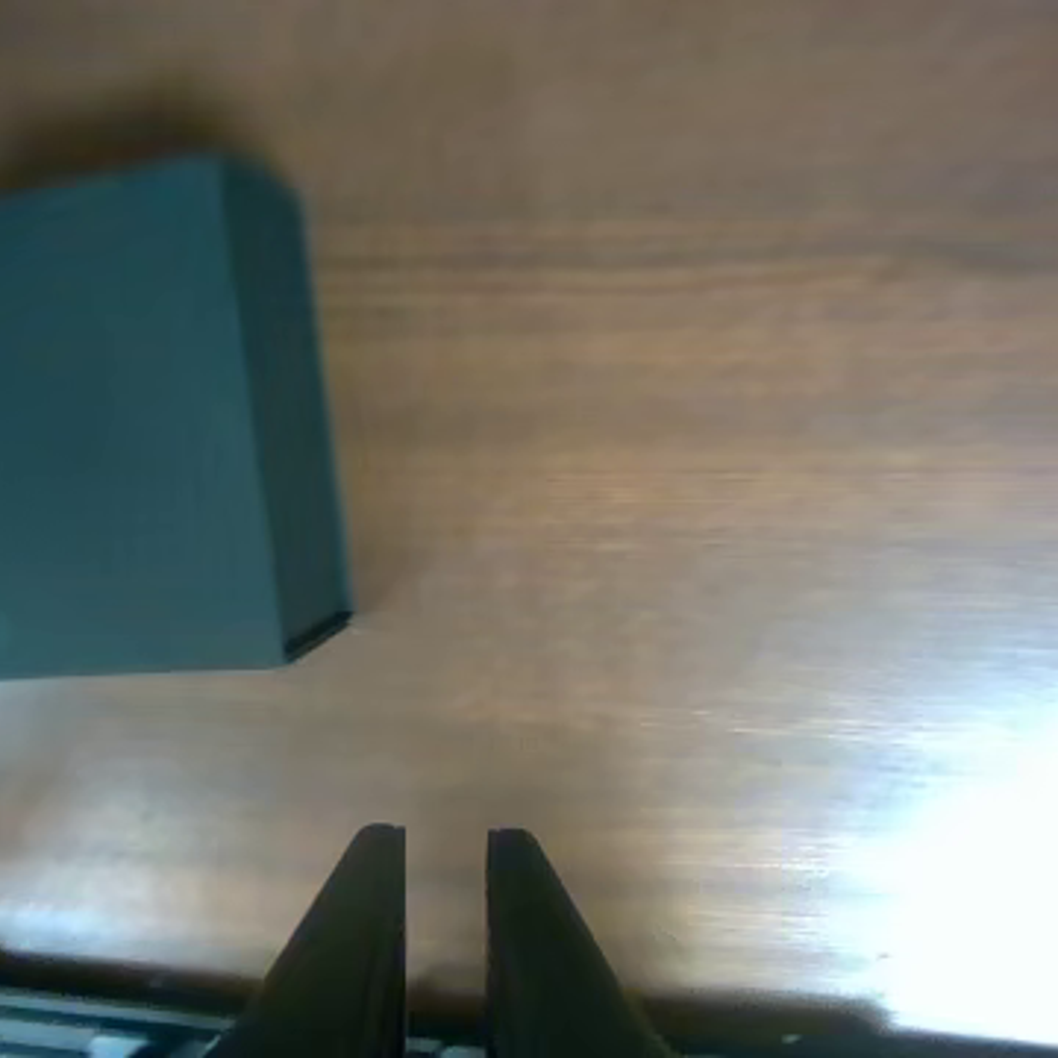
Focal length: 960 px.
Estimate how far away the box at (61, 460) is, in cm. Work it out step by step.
Physical size ≈ 17.7 cm
Edge pixels: (19, 194), (95, 670)
Size in the image = √((95 − 19)² + (670 − 194)²) = 482 px
Depth = focal length × physical size ÷ size in the image = 960 × 17.7 ÷ 482 = 35.3 cm
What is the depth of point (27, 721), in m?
0.470
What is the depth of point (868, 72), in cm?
35.6
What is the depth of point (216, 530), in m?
0.344
